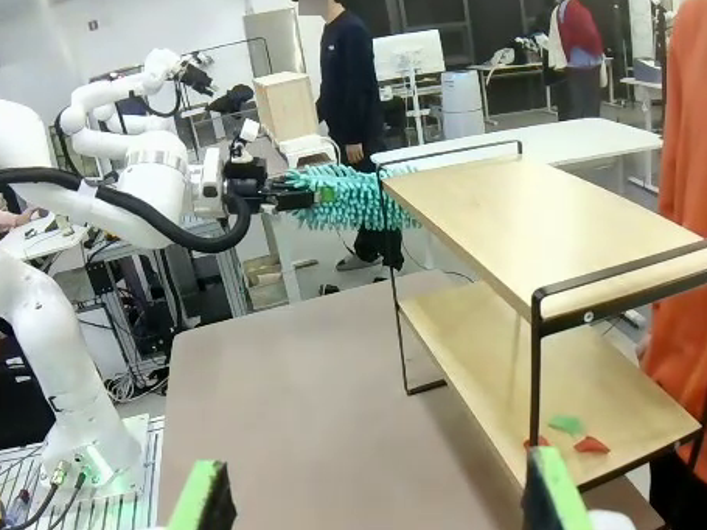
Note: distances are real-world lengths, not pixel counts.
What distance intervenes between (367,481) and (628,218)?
0.452m

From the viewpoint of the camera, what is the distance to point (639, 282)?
1.204ft

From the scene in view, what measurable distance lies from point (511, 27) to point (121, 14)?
3.600 meters

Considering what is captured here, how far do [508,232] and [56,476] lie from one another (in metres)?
0.895

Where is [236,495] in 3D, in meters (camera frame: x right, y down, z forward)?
(-0.156, 0.309, 0.711)

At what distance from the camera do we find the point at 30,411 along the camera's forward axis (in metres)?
2.007

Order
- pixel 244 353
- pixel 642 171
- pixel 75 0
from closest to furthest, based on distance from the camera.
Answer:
pixel 244 353 → pixel 642 171 → pixel 75 0

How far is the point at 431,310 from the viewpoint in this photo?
783 mm

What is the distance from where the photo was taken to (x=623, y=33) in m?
5.172

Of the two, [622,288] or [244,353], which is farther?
[244,353]

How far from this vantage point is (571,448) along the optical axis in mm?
481

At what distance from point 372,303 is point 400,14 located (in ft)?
14.628

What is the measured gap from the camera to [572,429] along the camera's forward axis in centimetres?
49.7

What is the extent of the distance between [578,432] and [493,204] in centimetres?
23.9

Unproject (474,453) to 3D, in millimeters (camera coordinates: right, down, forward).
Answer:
(159, 241, 695)

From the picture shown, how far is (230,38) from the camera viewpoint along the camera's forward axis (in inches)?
183.86

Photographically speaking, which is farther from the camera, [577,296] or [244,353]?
[244,353]

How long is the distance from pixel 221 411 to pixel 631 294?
2.341 feet

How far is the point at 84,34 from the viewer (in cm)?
438.6

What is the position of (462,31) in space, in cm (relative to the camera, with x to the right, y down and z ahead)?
(103.3, -220.1, 499.7)

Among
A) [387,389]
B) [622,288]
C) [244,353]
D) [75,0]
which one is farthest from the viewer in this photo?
[75,0]

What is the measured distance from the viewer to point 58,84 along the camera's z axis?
4495 mm

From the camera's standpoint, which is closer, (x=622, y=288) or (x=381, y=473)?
(x=622, y=288)
